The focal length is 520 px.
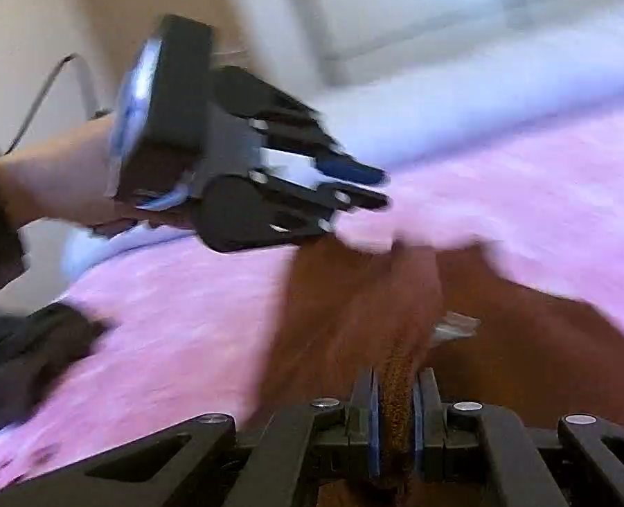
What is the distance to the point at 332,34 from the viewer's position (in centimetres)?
217.9

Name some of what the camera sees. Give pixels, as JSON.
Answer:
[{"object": "vest", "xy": [555, 350]}]

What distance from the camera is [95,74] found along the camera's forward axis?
2437 millimetres

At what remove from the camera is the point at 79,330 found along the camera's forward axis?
0.718 metres

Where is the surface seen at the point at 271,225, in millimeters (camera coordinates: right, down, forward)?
(-22, -15, 283)

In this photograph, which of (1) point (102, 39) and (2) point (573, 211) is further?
(1) point (102, 39)

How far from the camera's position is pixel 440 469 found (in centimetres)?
8.9

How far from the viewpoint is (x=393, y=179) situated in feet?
2.903

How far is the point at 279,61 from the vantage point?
2.287m

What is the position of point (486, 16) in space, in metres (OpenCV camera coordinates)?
(0.719, -1.040, 1.963)

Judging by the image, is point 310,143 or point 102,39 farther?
point 102,39

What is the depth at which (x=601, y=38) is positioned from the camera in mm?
812

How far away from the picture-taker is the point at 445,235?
0.591 meters

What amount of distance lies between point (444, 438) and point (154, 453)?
2.12 inches

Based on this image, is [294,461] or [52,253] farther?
[52,253]

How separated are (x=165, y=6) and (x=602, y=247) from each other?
2.466 m

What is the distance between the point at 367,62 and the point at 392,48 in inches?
5.17

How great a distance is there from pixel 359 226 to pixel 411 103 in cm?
35.1
